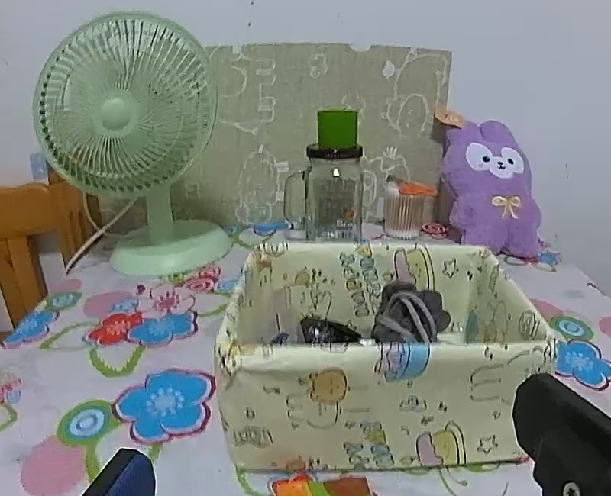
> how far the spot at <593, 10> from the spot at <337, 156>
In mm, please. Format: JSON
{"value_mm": 541}
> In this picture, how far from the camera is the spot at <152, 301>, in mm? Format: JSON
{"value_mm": 515}
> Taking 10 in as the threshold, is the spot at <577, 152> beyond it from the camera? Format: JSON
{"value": true}
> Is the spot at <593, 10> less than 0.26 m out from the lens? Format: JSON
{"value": false}
